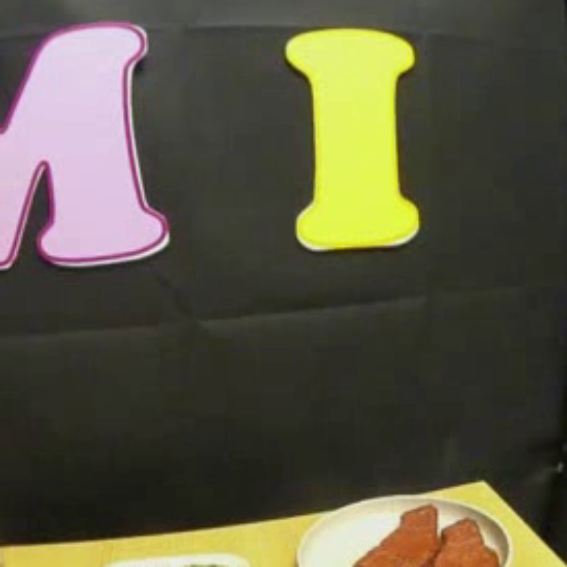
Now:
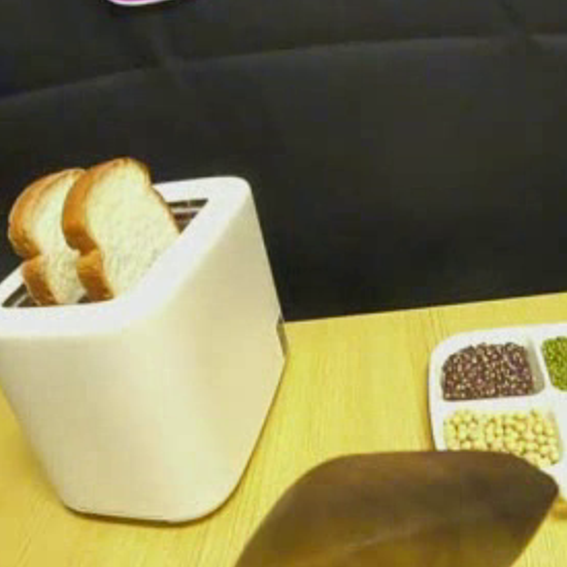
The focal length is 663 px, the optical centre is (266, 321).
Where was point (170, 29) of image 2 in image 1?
out of view
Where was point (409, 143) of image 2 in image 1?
[98, 406]
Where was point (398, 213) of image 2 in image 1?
[93, 459]
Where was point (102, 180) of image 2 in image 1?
out of view
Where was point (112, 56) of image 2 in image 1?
out of view
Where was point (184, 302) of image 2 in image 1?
out of view
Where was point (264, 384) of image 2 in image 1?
out of view
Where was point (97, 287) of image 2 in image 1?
out of view
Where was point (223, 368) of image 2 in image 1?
out of view
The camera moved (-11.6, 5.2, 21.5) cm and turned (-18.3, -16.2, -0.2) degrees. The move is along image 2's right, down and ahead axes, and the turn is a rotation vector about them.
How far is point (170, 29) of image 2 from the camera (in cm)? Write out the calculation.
Match in image 1: out of view, so can't triangulate
Depth ≈ 56.7 cm
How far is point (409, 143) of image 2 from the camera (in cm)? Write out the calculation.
Match in image 1: (98, 406)
Lens distortion: too large to triangulate
Depth ≈ 61.8 cm
